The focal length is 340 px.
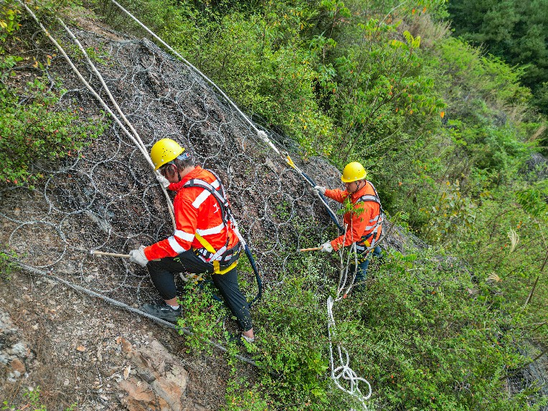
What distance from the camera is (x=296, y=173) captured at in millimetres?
5262

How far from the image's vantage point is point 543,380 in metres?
4.65

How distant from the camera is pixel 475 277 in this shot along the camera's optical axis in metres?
5.50

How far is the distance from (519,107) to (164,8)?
15269 mm

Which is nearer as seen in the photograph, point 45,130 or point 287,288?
point 45,130

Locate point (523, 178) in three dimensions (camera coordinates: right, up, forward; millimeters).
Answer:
(8345, 889, 11336)

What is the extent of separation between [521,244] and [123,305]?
653cm

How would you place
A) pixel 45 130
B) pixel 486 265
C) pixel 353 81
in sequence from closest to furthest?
pixel 45 130, pixel 486 265, pixel 353 81

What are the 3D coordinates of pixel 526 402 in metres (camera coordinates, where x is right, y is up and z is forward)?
(2.89, -2.25, 3.88)

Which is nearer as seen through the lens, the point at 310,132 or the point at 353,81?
the point at 310,132

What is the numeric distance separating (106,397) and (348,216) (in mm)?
3371

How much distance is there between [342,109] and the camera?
707 cm

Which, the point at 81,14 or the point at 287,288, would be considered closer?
the point at 287,288

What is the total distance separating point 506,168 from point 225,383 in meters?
9.98

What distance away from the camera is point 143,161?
3.94 meters

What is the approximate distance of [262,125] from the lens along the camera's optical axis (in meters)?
5.72

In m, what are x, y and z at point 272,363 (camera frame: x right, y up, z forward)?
(-0.01, -1.58, 3.38)

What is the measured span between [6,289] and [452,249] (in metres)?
5.73

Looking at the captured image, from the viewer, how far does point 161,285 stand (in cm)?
325

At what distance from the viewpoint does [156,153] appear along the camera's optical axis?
3.17 m

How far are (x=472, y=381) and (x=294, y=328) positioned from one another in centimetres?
209

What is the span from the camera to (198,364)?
3268mm

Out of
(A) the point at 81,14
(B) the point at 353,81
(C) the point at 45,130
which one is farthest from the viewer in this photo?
(B) the point at 353,81
